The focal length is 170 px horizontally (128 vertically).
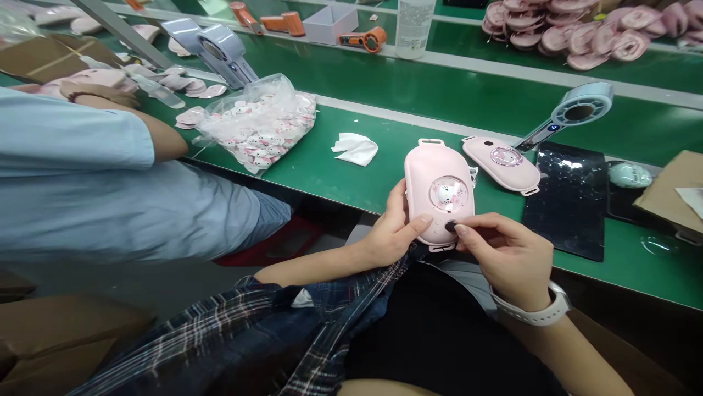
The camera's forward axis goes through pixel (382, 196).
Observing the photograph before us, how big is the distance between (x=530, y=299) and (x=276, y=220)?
56.4cm

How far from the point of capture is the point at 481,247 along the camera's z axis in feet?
0.577

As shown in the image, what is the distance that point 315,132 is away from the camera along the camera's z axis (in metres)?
0.410

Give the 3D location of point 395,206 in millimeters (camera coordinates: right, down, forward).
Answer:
(16, 16, 204)

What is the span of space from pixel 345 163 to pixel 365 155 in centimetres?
5.0

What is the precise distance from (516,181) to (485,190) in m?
0.056

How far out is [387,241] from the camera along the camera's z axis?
0.604 feet

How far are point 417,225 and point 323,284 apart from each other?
0.141 metres

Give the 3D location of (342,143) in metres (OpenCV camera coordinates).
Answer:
(-0.087, -0.153, 0.376)

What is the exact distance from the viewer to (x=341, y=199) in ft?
1.092

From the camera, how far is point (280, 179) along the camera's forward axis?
1.167 ft

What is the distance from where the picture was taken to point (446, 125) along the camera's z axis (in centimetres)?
41.0

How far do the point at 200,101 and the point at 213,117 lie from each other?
0.517 feet

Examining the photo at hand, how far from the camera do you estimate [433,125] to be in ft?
1.347

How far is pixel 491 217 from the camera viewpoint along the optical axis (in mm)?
184

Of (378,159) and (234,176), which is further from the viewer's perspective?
(234,176)

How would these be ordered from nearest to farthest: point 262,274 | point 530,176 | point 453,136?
point 262,274
point 530,176
point 453,136

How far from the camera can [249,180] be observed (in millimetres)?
531

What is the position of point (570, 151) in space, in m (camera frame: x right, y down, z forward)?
(0.411, -0.127, 0.371)

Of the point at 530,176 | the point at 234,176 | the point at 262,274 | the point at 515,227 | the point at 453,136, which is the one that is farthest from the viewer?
the point at 234,176

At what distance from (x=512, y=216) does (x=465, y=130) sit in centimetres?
27.3

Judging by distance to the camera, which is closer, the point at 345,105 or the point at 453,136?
the point at 453,136
